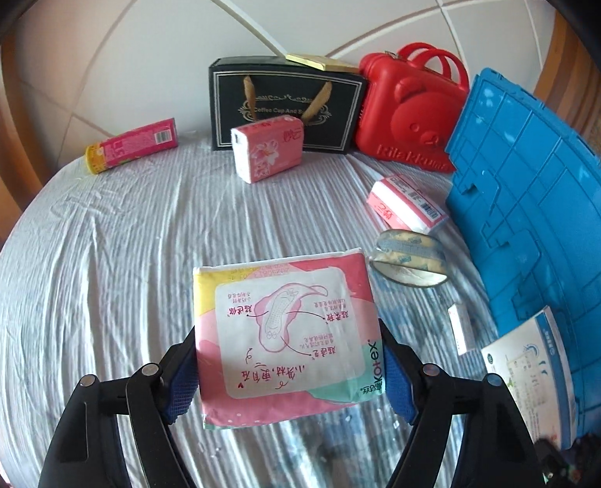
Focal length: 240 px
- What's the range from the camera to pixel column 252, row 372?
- 80 mm
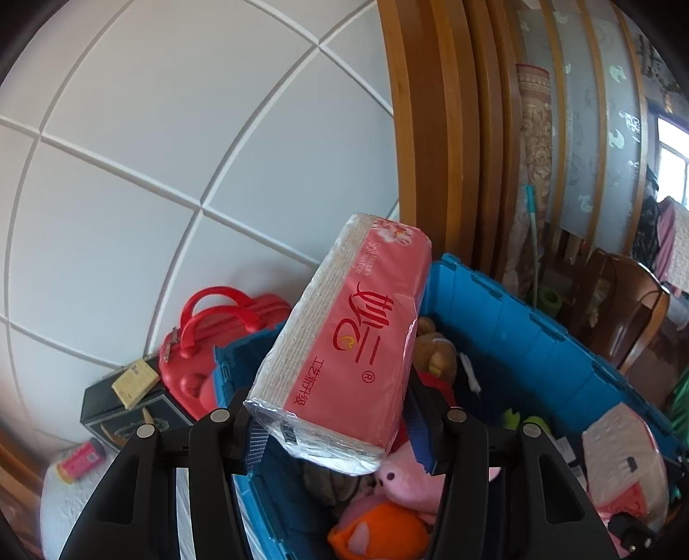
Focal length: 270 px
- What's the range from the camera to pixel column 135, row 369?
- 440 mm
